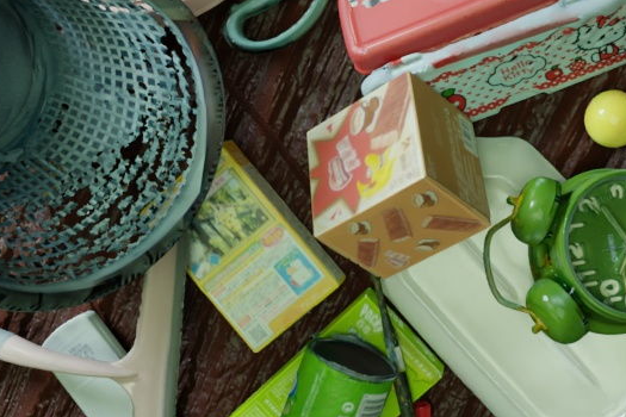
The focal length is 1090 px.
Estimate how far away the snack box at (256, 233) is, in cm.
82.6
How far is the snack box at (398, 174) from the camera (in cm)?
74.7
